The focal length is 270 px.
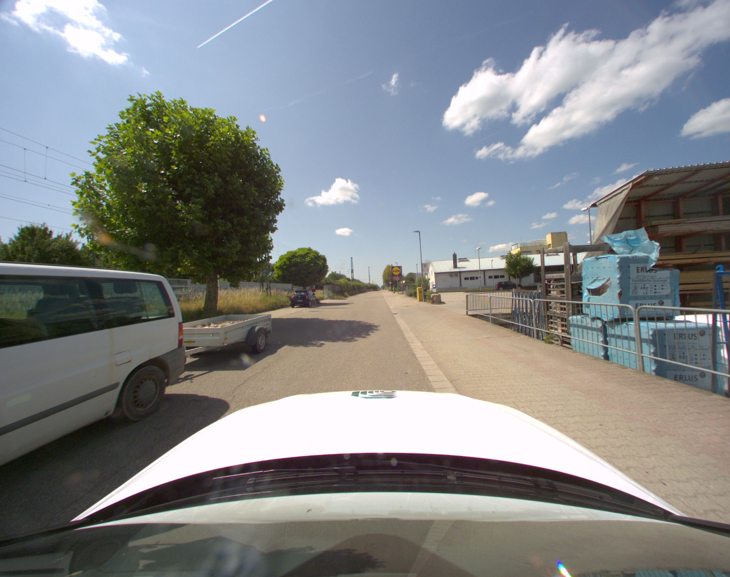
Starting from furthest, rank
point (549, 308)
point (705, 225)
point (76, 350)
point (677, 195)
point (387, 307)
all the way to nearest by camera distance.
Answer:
point (387, 307) → point (677, 195) → point (705, 225) → point (549, 308) → point (76, 350)

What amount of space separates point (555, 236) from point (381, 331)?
86.8 meters

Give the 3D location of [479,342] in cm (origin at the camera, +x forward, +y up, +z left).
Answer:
(694, -140, -279)

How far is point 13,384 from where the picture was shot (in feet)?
7.02

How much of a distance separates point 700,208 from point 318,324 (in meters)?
17.2

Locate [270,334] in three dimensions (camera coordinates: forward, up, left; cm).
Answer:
(745, -127, 271)

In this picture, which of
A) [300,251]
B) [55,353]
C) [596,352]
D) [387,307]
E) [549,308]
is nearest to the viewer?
[55,353]

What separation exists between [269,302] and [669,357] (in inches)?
835

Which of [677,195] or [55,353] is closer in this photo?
[55,353]

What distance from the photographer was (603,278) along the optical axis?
18.0ft

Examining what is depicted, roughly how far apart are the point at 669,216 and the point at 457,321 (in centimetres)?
1065

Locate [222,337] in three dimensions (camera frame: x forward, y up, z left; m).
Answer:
(5.70, -1.04, 3.08)

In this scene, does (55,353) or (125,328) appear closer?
(55,353)

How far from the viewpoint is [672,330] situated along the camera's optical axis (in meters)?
4.58

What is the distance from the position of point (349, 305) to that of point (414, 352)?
17903mm

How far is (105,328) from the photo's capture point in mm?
2867

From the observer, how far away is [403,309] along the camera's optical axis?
1780cm

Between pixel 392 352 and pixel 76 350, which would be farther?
pixel 392 352

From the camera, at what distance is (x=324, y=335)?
29.2ft

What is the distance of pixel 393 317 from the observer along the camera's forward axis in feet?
45.0

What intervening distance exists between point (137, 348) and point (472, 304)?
11.9 m

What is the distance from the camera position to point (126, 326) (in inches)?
123

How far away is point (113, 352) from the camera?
9.78 feet
